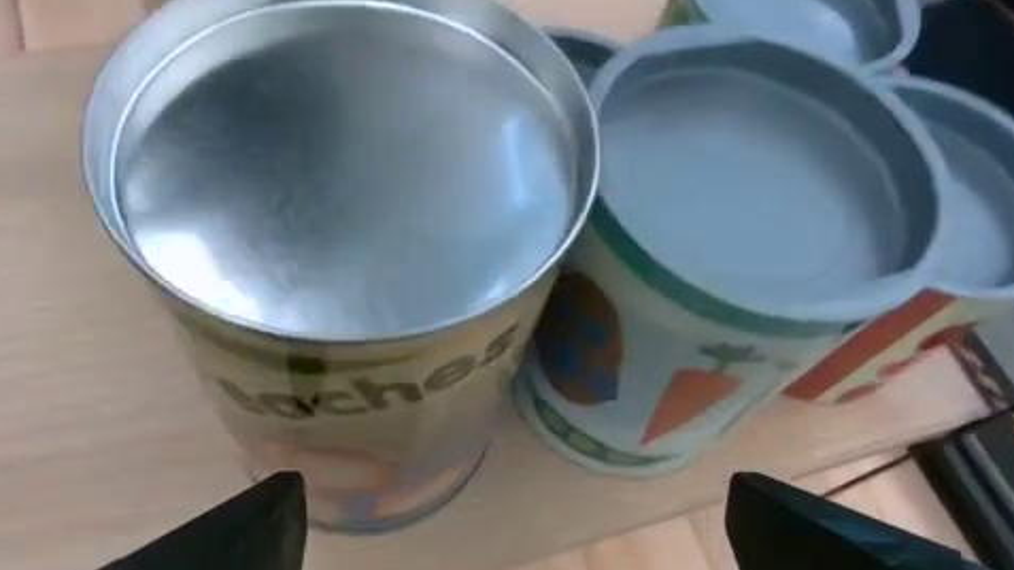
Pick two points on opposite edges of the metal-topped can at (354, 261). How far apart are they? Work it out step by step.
Actual size ≈ 5.5 cm
Opposite edges: (130, 261), (562, 261)
Size in pixels = 562 - 130 = 432 px
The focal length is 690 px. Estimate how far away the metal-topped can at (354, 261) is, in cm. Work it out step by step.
Distance = focal length × actual size / size in pixels = 690 × 5.5 / 432 = 8.8 cm
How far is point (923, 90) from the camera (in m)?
0.175
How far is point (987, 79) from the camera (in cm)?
177.2
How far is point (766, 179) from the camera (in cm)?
12.8
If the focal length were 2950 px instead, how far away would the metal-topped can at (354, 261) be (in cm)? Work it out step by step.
Distance = focal length × actual size / size in pixels = 2950 × 5.5 / 432 = 37.6 cm
